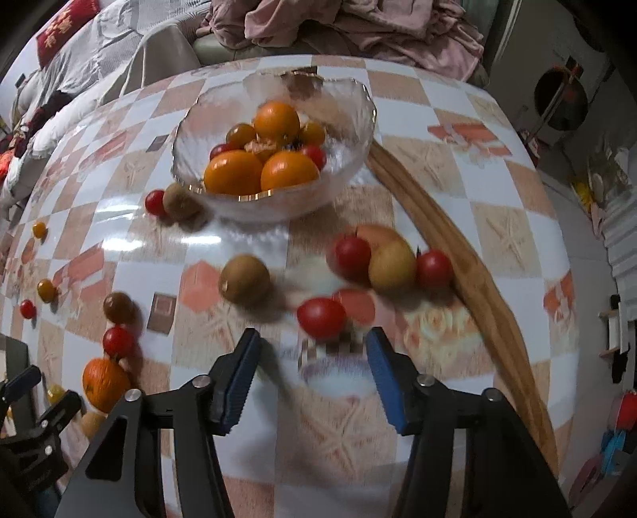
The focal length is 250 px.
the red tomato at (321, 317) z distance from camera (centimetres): 11.1
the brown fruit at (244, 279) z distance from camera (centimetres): 11.2
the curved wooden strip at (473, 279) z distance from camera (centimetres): 12.2
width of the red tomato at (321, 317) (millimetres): 23
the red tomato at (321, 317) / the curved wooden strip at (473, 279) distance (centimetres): 9.3
